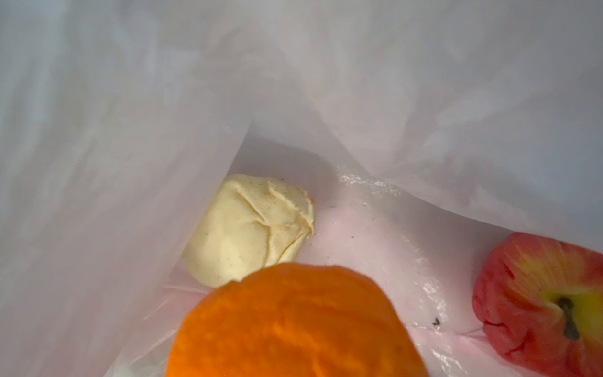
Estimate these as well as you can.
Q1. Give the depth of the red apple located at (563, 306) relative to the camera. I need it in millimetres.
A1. approx. 139 mm

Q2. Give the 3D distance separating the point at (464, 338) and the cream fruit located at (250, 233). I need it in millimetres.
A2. approx. 142 mm

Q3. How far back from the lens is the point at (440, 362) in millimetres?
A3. approx. 190 mm

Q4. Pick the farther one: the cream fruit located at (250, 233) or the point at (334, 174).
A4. the point at (334, 174)

